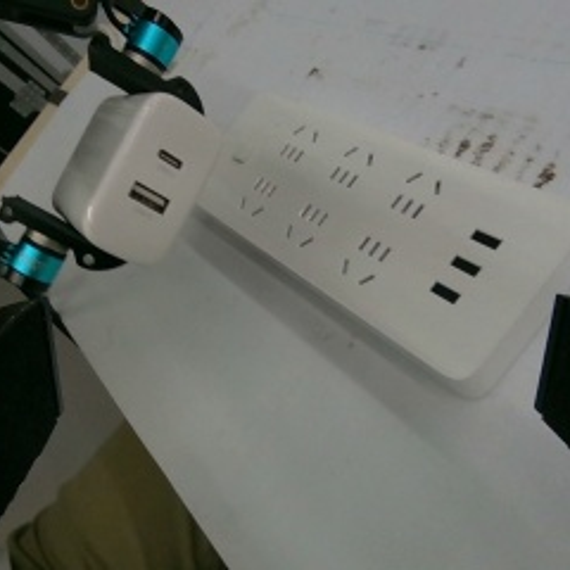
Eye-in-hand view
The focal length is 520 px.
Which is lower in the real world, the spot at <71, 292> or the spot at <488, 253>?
the spot at <71, 292>
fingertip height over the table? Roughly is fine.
6 inches
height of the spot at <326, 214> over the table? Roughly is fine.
1 inch
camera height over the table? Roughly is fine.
9 inches
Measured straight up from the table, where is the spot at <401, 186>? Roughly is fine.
1 inch
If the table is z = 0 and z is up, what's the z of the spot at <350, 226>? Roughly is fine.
1 inch
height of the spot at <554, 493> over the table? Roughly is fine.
0 inches
